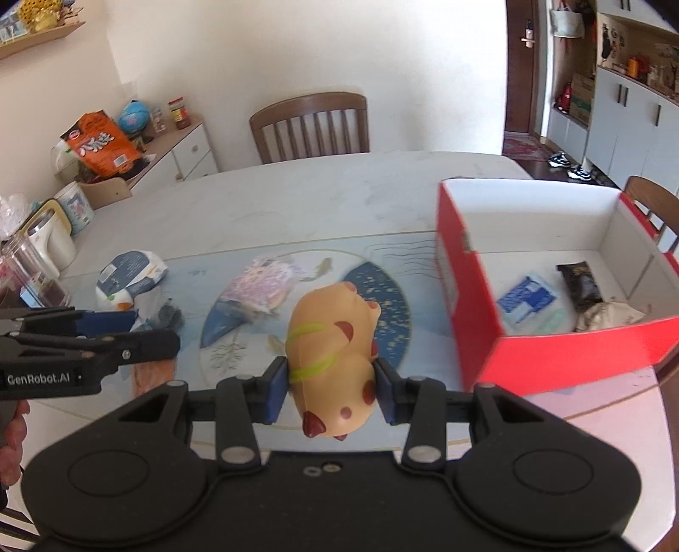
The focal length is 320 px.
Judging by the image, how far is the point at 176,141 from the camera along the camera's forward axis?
0.981m

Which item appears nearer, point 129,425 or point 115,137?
point 129,425

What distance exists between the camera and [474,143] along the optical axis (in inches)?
46.32

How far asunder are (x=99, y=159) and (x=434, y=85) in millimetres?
1222

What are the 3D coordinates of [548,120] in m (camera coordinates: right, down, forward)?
(2.020, -1.595, 2.135)

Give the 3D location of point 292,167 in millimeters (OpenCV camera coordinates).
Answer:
(-86, -263, 642)

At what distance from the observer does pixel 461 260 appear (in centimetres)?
27.0

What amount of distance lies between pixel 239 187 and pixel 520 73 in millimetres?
2985

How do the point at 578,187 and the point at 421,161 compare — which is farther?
the point at 421,161

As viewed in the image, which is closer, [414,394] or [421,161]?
[414,394]

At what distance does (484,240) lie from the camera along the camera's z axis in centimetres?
37.0

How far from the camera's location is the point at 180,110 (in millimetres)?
1044

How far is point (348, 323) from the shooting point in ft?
0.452

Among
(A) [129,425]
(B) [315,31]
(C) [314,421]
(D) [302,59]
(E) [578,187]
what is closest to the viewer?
(A) [129,425]

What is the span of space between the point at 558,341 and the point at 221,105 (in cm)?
138.2

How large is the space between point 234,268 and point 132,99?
126.4cm

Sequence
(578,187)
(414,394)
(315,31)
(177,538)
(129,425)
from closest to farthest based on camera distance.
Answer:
(177,538) < (129,425) < (414,394) < (578,187) < (315,31)

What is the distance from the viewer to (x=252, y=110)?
3.707 feet

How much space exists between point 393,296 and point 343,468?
12.53 inches

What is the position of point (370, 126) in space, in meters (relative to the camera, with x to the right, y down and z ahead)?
(0.155, -0.676, 1.176)

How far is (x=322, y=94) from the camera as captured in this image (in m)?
1.026

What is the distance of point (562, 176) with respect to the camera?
190.4 centimetres

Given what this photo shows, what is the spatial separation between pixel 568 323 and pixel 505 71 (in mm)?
1196
